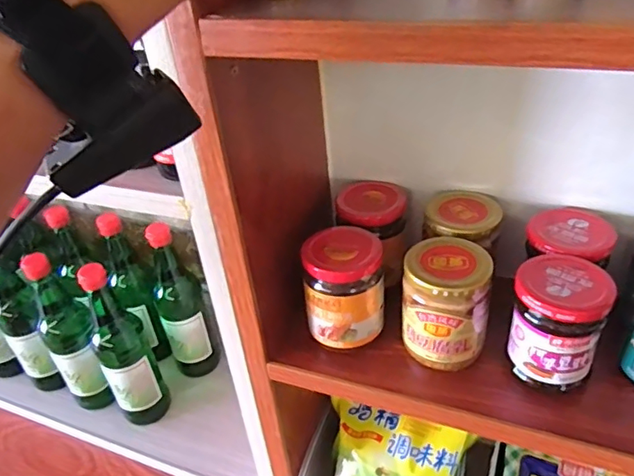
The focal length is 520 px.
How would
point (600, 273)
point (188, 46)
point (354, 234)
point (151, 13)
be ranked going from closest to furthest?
1. point (151, 13)
2. point (188, 46)
3. point (600, 273)
4. point (354, 234)

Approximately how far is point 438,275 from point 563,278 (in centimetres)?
8.8

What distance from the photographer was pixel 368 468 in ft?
1.842

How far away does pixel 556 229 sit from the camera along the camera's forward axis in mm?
425

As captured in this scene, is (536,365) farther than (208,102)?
Yes

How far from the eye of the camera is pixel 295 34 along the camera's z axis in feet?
0.894

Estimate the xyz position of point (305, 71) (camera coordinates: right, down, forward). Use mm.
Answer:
(-10, -150, 471)

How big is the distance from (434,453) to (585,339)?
243mm

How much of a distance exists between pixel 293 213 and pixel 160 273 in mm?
335

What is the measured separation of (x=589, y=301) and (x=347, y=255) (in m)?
0.175

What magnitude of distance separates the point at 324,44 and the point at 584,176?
27.7cm

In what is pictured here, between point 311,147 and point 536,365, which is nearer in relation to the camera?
point 536,365

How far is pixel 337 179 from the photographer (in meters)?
0.522

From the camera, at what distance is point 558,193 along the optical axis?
0.452 m

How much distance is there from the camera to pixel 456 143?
1.548 feet

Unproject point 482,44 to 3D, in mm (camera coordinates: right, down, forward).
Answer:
(77, -90, 243)

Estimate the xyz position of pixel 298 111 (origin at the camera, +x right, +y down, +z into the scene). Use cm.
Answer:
(-1.7, -11.7, 48.7)

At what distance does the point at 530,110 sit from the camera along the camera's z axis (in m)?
0.422

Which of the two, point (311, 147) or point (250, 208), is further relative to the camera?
point (311, 147)

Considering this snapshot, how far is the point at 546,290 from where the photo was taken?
0.367 m

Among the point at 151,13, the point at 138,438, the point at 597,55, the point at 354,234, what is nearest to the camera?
the point at 151,13

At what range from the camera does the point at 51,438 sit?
0.740 meters

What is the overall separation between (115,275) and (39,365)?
0.172 metres
